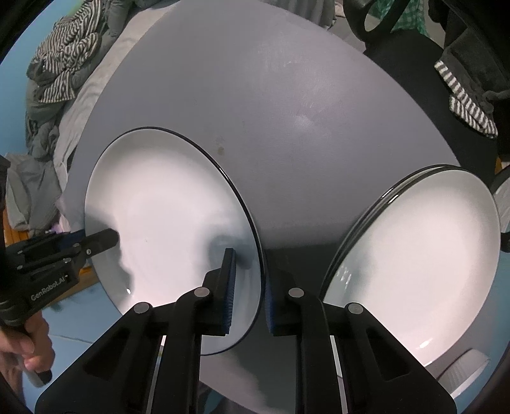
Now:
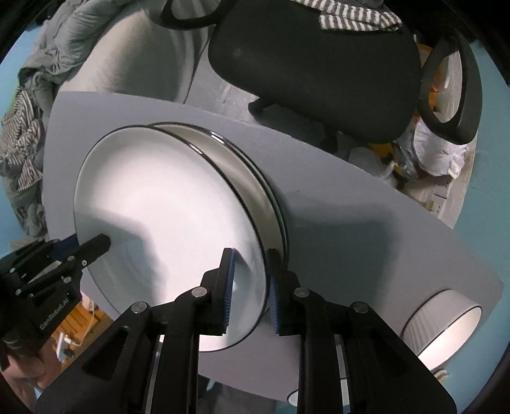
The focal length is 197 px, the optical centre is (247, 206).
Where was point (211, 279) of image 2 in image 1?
on the gripper
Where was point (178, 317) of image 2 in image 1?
on the gripper
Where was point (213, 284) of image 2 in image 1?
on the gripper
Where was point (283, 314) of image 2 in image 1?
on the gripper
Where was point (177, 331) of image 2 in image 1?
on the gripper
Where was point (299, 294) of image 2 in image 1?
on the gripper
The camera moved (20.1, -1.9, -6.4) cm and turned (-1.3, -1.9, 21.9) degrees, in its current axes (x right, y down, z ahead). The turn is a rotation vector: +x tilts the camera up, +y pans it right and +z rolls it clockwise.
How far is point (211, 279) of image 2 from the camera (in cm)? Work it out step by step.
In image 1: it moves with the camera, so can't triangulate
Depth ≈ 9.0 cm
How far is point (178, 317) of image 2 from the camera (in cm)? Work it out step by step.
In image 1: it moves with the camera, so can't triangulate
Depth ≈ 6.0 cm
